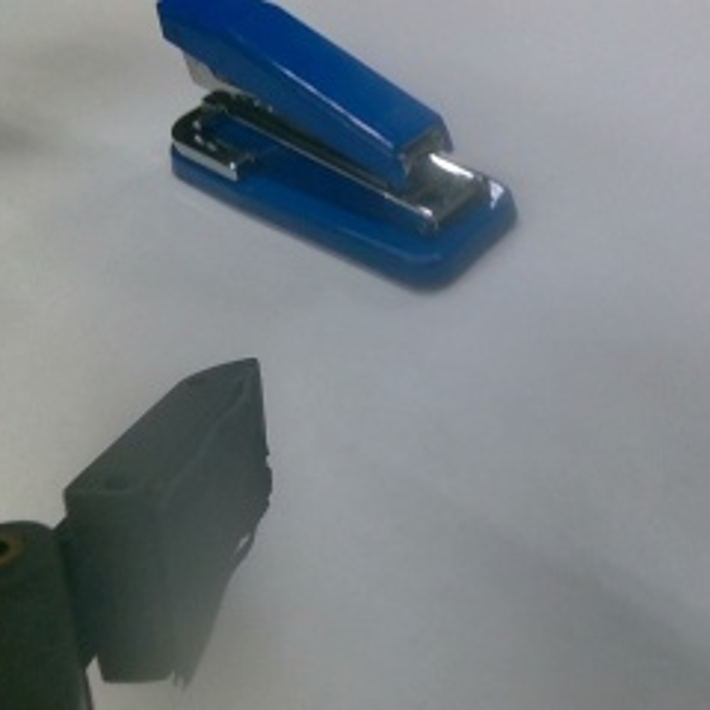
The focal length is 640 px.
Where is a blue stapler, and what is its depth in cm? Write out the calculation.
Position in the image: (312, 143)
Endpoints: (280, 223), (359, 64)
Span in the image = √((359 − 280)² + (223 − 64)²) = 178 px
Real span ≈ 5.6 cm
Distance = focal length × real span ÷ span in the image = 640 × 5.6 ÷ 178 = 20.1 cm
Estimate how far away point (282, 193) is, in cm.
21.5
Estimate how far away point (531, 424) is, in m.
0.161
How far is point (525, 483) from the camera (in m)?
0.150
